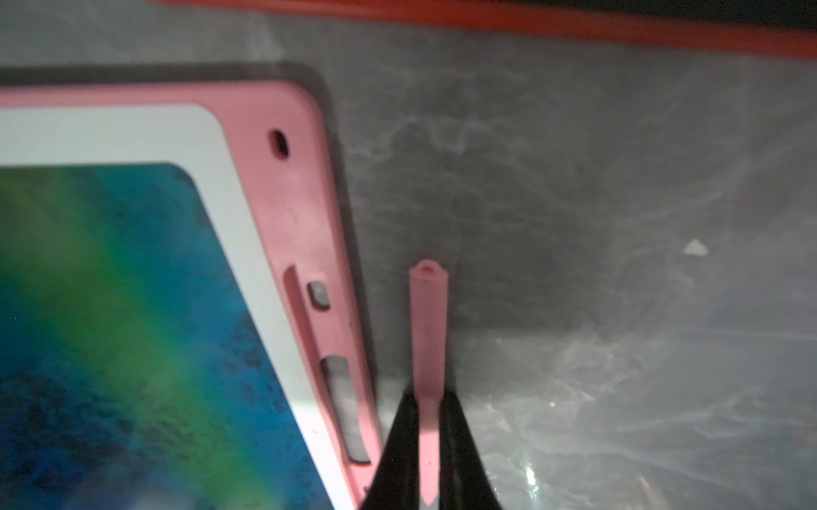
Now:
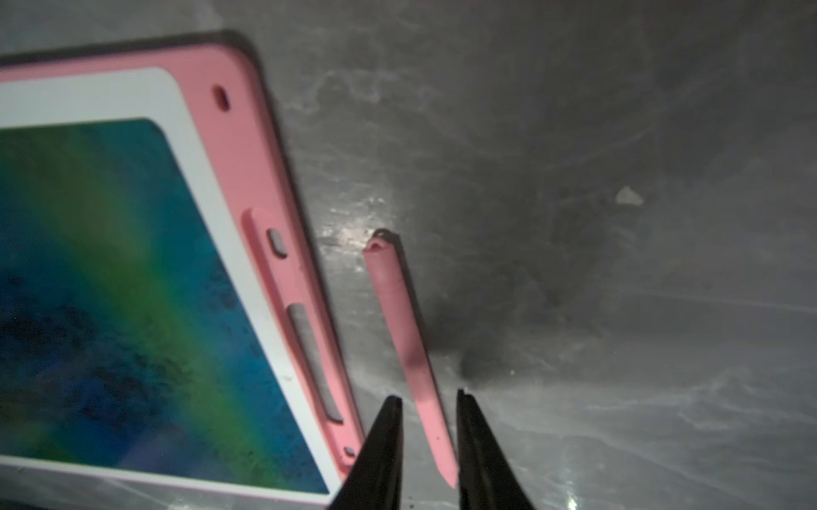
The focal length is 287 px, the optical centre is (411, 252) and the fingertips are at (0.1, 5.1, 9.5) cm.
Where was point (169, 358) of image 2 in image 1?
[164, 421]
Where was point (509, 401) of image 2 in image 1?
[544, 429]
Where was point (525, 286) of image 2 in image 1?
[581, 328]
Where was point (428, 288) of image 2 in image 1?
[482, 333]
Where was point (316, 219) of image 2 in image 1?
[369, 269]
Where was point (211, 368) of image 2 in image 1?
[219, 428]
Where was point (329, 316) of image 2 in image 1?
[368, 364]
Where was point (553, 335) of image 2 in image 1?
[598, 370]
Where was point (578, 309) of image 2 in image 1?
[627, 346]
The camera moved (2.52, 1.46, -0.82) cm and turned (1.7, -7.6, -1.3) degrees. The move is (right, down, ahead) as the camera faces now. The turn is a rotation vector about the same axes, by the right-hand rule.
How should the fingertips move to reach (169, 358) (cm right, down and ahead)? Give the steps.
In image 1: (164, 421)
Lens distortion: small
With the camera's turn undone = (164, 421) rotated by (-1.7, 7.6, 1.3) degrees = (217, 411)
Shift in y = 411 − 358 = 53 px
Pixels from centre = 411 − 252 = 159 px
Depth = (focal length × move down − pixels from centre × move ahead) ÷ shift = (287 × 1.46 − 159 × (-0.82)) ÷ 53 = (419.02 − (-130.38)) ÷ 53 = 549.4 ÷ 53 = 10.4 cm
Right of the camera ≈ -8.8 cm
Down from the camera ≈ 3.6 cm
Offset = (right, down, depth) − fingertips = (-8.8, 3.6, 10.4) − (0.1, 5.1, 9.5) = (-8.9, -1.5, 0.9) cm
Between the fingers? no
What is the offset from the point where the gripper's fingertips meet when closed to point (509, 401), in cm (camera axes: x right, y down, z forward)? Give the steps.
In image 1: (544, 429)
Lens distortion: small
With the camera's turn undone = (544, 429) rotated by (-1.7, 7.6, 1.3) degrees = (592, 459)
Shift in x = 592 − 509 = 83 px
Pixels from centre = 592 − 411 = 181 px
Depth = (focal length × move right − pixels from centre × move ahead) ÷ shift = (287 × 2.52 − 181 × (-0.82)) ÷ 83 = (723.24 − (-148.42)) ÷ 83 = 871.66 ÷ 83 = 10.5 cm
Right of the camera ≈ 3.6 cm
Down from the camera ≈ 5.1 cm
Offset = (right, down, depth) − fingertips = (3.6, 5.1, 10.5) − (0.1, 5.1, 9.5) = (3.5, 0.0, 1.0) cm
Between the fingers? maybe
